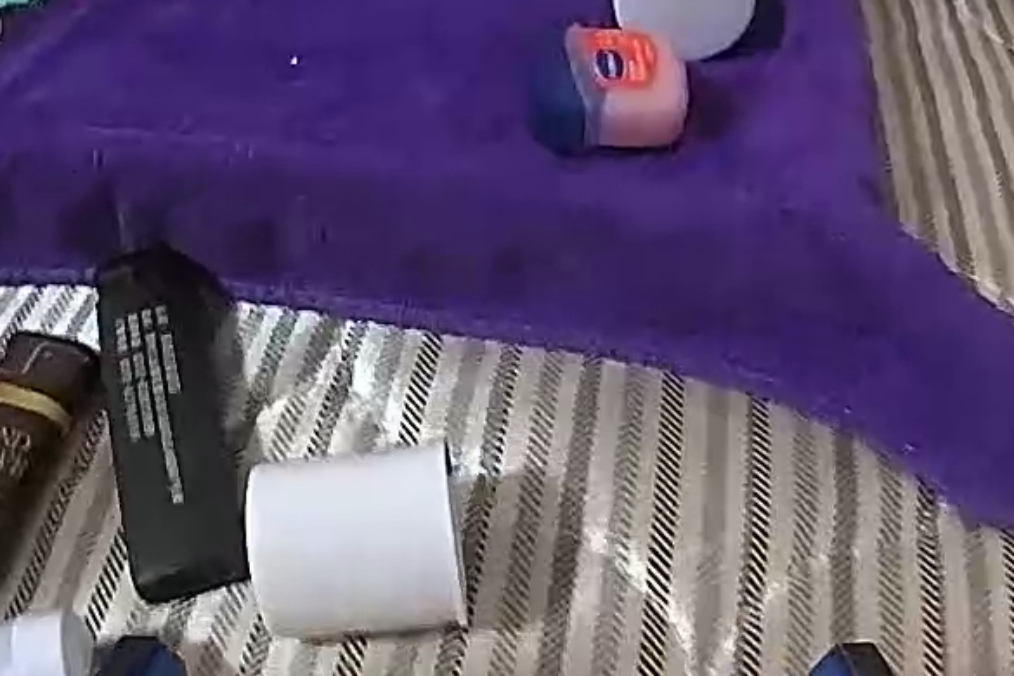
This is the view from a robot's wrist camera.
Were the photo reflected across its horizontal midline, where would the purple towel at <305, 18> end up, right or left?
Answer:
Left.
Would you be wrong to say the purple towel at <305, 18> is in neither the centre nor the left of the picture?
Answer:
Yes.
